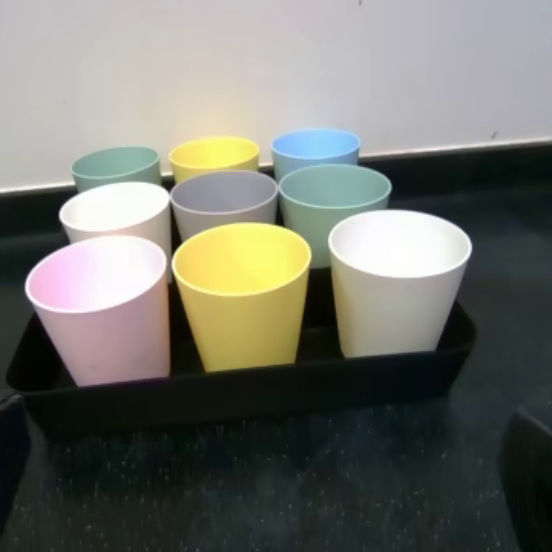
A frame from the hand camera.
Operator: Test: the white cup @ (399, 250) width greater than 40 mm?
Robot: yes
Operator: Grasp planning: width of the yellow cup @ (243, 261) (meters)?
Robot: Roughly 0.06 m.
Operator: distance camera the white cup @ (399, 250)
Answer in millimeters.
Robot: 297 mm.
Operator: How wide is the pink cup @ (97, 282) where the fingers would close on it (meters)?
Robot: Roughly 0.07 m.
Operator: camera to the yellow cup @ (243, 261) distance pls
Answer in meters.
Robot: Depth: 0.30 m.
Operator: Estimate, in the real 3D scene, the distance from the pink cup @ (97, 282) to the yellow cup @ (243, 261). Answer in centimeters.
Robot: Approximately 9 cm.
